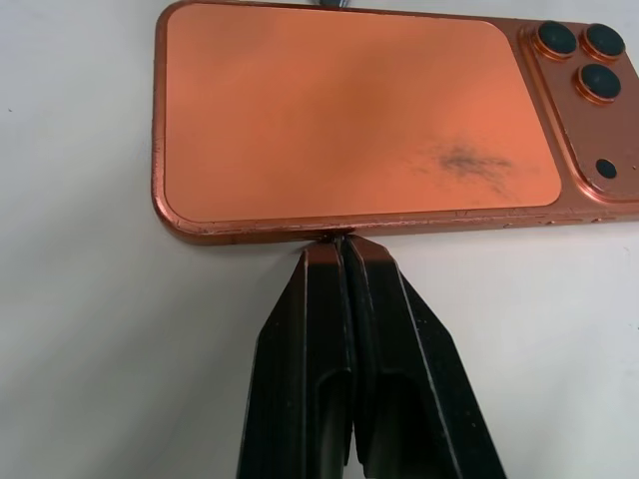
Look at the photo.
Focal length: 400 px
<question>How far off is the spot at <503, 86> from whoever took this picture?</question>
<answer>The depth is 5 in.</answer>
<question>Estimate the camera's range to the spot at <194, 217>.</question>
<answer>The camera is 4 in from the spot at <194, 217>.</answer>
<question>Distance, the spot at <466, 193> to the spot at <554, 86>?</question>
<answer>~2 in</answer>
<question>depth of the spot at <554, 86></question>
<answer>Looks like 5 in.</answer>
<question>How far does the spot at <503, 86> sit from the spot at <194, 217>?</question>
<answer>The distance is about 4 in.</answer>
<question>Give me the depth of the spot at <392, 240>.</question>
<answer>About 4 in.</answer>
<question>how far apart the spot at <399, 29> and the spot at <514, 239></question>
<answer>Straight line: 3 in.</answer>
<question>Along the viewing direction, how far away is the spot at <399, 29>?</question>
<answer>Looks like 4 in.</answer>
